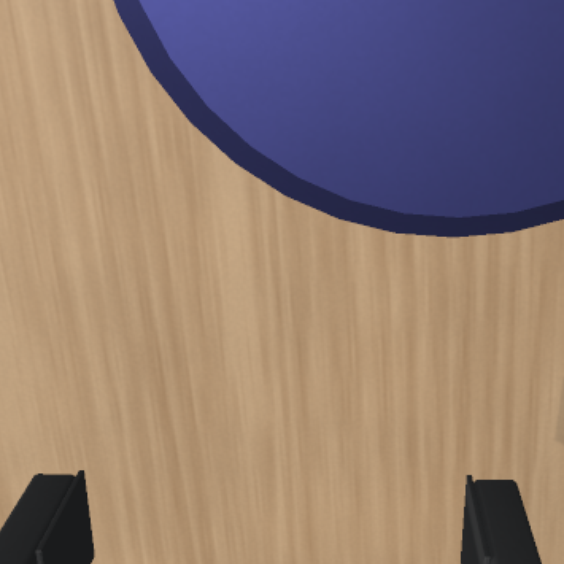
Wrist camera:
**Question:** Tell me if the can is further right than the fingers. True or false?
**Answer:** true

**Question:** how much left or right till im lined up with the point at (509, 275)
I need it in inches.
**Answer:** right 1.5 inches

**Question:** How far forward must the end effector still travel before its fingertips draw level with the point at (509, 275), in inches?
**Answer:** 1.4 inches

**Question:** I'm the arm. In my wrist camera, how far is the can above or below where I'm pointing, in inches?
**Answer:** up 2.7 inches

**Question:** To point directly at the point at (509, 275), which way does the arm need to shift in the wrist camera view, upward or downward?
**Answer:** up

